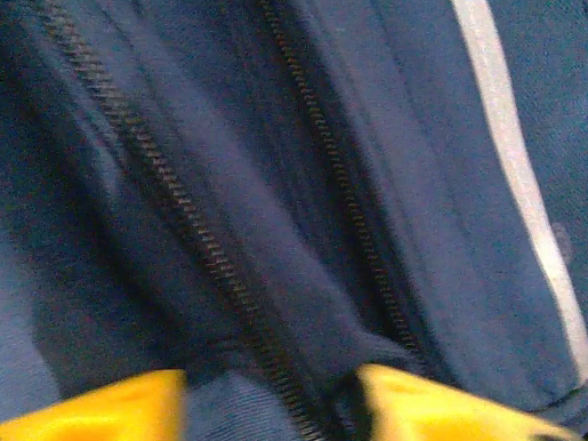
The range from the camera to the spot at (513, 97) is seventeen centimetres.
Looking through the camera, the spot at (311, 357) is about nine centimetres away.
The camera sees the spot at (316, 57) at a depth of eleven centimetres.
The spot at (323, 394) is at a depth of nine centimetres.
